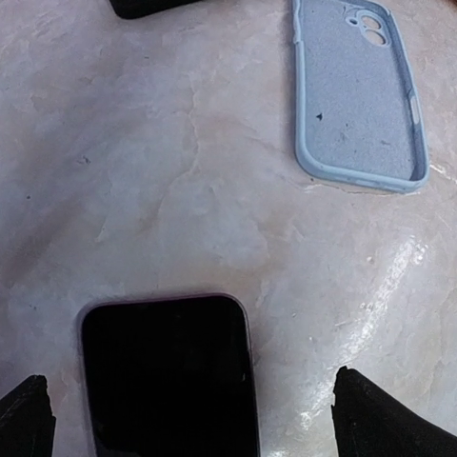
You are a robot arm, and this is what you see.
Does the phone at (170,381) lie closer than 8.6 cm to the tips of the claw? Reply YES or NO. YES.
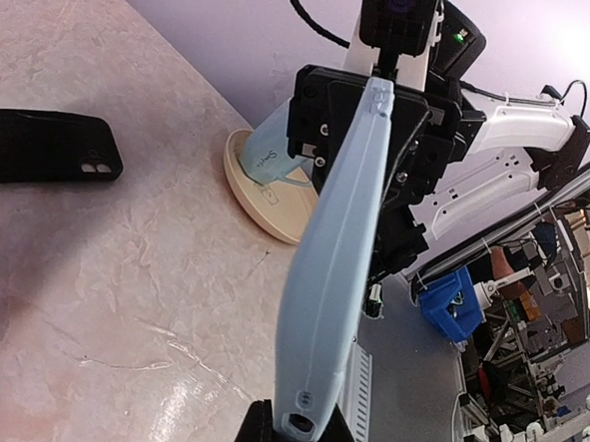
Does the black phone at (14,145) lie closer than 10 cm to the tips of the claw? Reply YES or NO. NO.
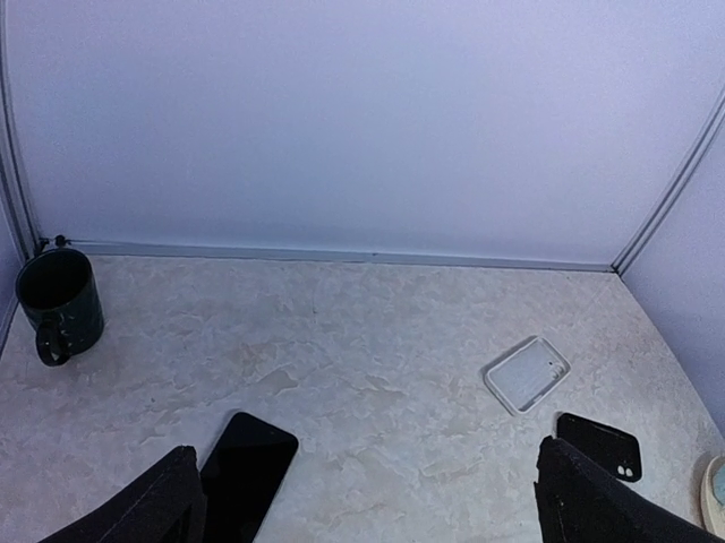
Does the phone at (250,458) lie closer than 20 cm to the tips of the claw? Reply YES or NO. NO.
